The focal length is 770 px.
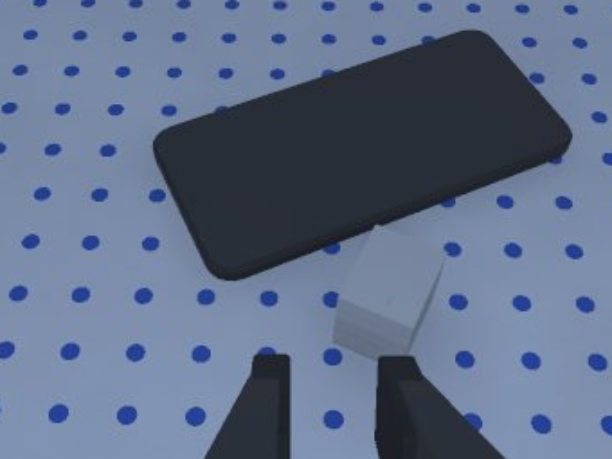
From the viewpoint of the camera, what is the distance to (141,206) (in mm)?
304

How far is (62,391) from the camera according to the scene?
25.8 centimetres

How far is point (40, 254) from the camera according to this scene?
290 millimetres

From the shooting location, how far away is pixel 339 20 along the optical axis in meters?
0.368

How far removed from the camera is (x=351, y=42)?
0.360m

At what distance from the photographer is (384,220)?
0.973 ft

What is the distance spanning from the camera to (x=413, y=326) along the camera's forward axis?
240 millimetres

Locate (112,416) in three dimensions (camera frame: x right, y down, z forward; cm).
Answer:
(-6.5, 6.3, 25.4)

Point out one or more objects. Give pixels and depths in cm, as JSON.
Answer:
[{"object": "block", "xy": [387, 294], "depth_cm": 24.6}, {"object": "phone", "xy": [353, 152], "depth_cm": 31.1}]

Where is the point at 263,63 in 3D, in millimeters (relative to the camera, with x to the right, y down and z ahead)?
(-19, -74, 351)

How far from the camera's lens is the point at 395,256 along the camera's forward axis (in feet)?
0.835
